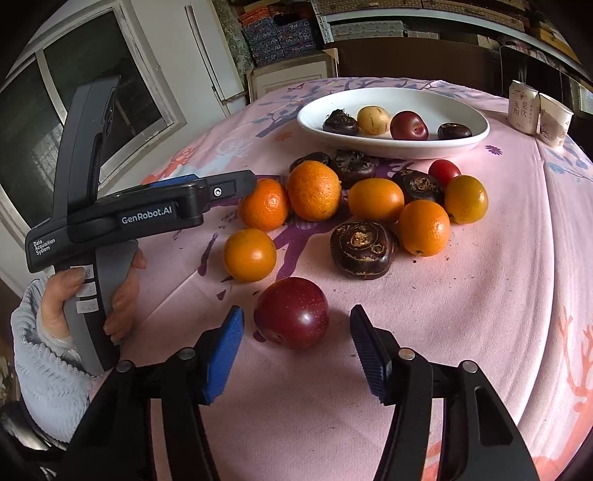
Operator: where is the dark chestnut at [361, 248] relative to the camera? answer as x, y, z in cm, using x right, y down, z forward.
Robot: [3.7, -0.2, 13.1]
